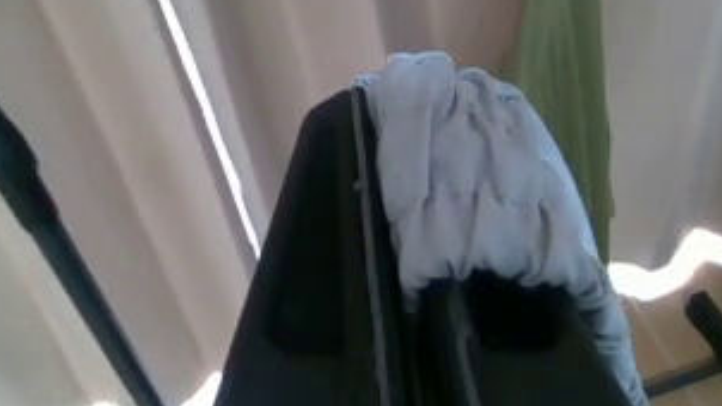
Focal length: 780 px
In camera coordinates, the point at x=132, y=115 has a depth of 0.722m.
Along the camera's viewing axis, the point at x=192, y=256 is 0.880m out.
The direct distance between the point at x=158, y=304 and the point at x=713, y=82 works out to 0.697m.
From where the picture was taken, the point at x=158, y=304 is about 0.951m away.
From where the picture was taken, the point at x=665, y=318 is about 1.211m away.
